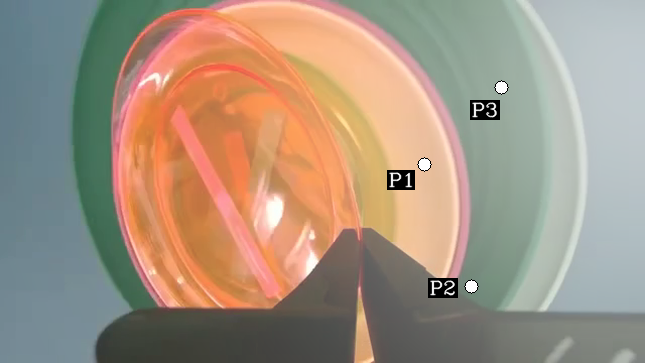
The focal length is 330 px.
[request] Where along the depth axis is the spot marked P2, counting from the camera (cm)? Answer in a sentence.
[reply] The distance from the camera to the spot marked P2 is 14.4 centimetres.
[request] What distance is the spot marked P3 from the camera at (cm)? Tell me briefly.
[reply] The depth of the spot marked P3 is 12.8 centimetres.
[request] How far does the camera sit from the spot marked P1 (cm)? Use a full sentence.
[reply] The distance from the camera to the spot marked P1 comes out to 13.8 centimetres.
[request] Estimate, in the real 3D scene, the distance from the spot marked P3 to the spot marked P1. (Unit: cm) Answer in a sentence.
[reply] The distance separating the spot marked P3 and the spot marked P1 is roughly 4.2 centimetres.
